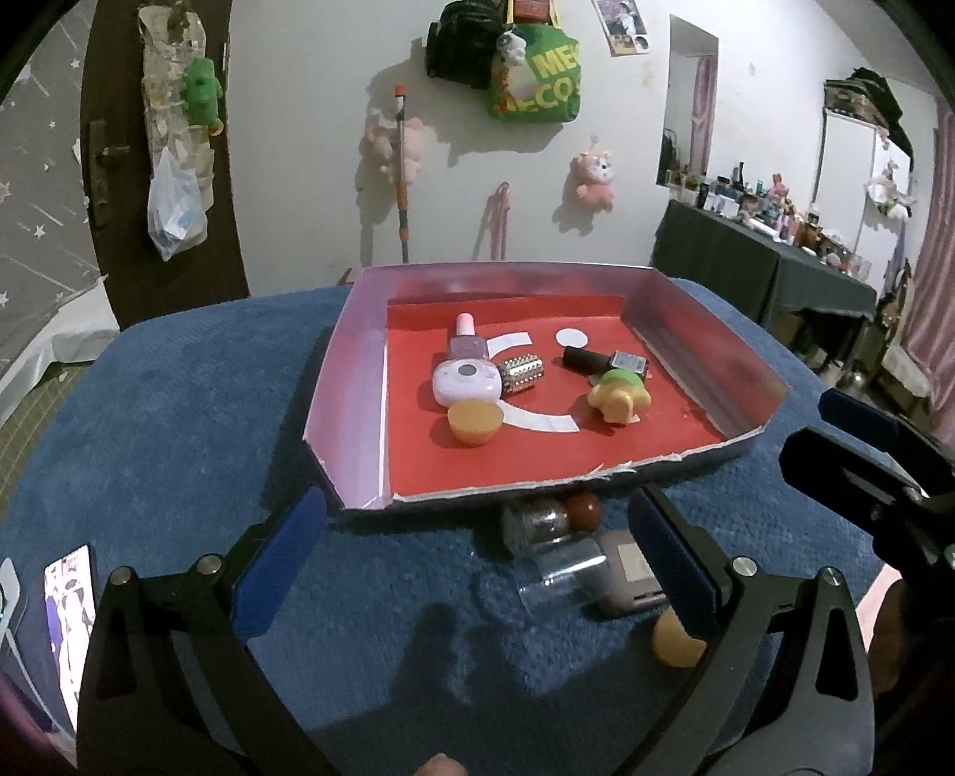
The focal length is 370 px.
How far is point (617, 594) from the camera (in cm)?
14.7
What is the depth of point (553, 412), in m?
0.275
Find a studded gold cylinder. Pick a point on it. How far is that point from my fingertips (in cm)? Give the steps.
Where the fingertips would meet: at (473, 477), depth: about 13.1 cm
Studded gold cylinder: at (522, 370), depth: about 28.2 cm
Ahead = object depth - fingertip depth = 28.2 - 13.1 = 15.1 cm
Right of the fingertips: about 3.7 cm
Down from the fingertips: about -4.3 cm
Distance = sqrt(ahead^2 + right^2 + down^2) = sqrt(15.1^2 + 3.7^2 + (-4.3)^2) = 16.1 cm
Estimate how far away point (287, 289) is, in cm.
138.1
